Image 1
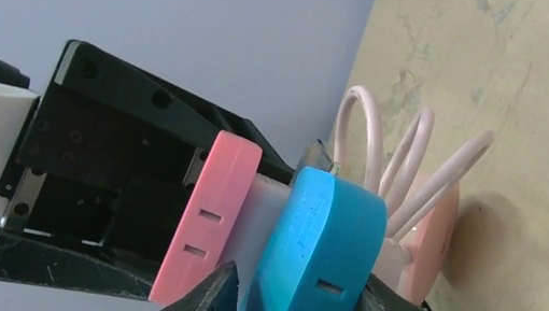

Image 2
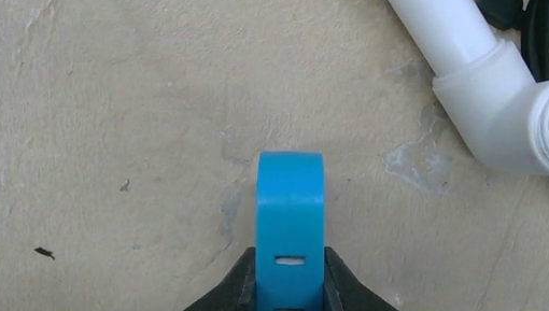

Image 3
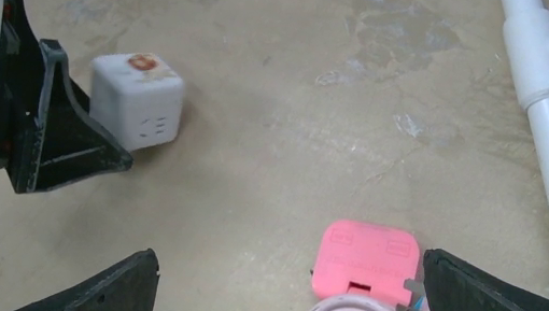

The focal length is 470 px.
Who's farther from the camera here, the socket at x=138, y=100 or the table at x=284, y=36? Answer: The table
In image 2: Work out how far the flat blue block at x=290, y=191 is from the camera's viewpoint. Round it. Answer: 11 cm
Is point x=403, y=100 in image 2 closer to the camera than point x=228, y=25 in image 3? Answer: Yes
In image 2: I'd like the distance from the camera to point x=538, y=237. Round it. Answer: 21 cm
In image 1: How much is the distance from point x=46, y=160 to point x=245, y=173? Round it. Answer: 11 cm
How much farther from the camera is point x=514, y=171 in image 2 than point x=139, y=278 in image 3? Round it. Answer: 4 cm
